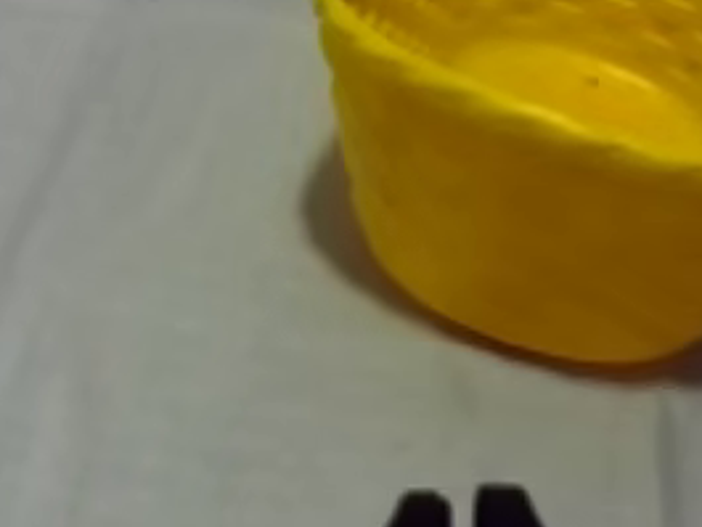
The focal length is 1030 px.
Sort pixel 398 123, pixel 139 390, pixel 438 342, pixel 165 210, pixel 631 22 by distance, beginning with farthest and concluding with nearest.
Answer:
pixel 631 22, pixel 165 210, pixel 438 342, pixel 139 390, pixel 398 123

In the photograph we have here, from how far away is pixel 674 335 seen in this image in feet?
1.071

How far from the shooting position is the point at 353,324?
34.9 centimetres

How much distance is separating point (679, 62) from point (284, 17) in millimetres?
186

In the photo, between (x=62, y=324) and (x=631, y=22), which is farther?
(x=631, y=22)

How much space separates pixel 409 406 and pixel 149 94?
18.4 cm

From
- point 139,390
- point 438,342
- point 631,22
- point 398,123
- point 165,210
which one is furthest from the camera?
point 631,22

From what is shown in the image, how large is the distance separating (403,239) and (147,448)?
0.106m

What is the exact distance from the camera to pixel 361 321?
1.153ft

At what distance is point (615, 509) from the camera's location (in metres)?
0.308

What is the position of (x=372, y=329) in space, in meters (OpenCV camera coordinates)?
(0.007, 0.022, 0.349)

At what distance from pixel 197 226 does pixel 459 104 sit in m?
0.134

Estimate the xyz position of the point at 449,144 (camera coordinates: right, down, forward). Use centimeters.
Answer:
(2.7, -3.4, 28.8)

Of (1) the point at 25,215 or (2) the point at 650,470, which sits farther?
(1) the point at 25,215

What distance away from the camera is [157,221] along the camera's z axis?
0.373m

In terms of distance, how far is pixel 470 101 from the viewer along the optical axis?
271 mm

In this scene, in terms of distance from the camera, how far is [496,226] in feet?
0.991

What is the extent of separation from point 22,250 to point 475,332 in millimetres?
163

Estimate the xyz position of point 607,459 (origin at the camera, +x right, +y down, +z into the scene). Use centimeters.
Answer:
(8.2, 6.3, 32.1)

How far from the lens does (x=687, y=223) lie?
27.8 centimetres

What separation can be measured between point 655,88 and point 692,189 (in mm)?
213

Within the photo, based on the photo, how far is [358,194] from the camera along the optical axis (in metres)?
0.346
